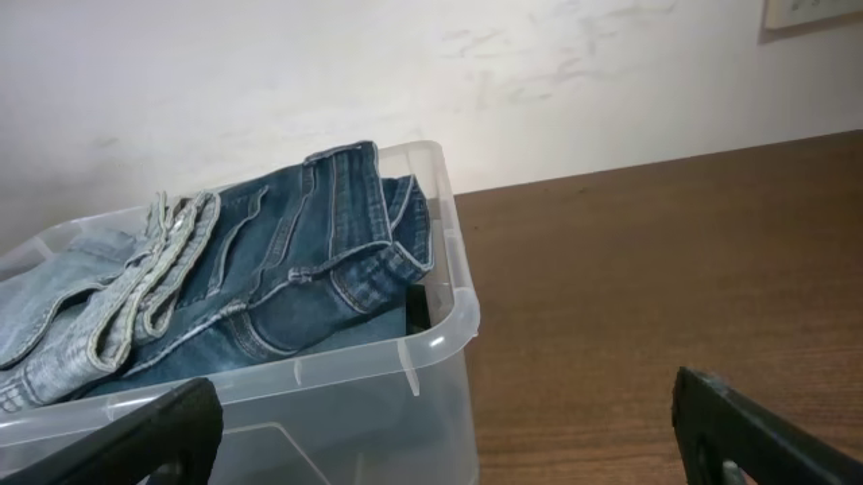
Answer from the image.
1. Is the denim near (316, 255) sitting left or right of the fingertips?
Left
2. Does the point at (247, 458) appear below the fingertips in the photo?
Yes
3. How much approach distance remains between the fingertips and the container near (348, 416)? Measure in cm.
9.2 centimetres
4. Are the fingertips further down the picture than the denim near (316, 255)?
Yes
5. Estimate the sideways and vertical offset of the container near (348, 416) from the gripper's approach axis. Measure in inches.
1.6 inches to the left and 4.0 inches down
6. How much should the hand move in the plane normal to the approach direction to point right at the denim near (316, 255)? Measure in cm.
6.9 centimetres to the left and 4.7 centimetres down
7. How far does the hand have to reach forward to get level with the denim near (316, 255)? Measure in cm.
16.5 centimetres
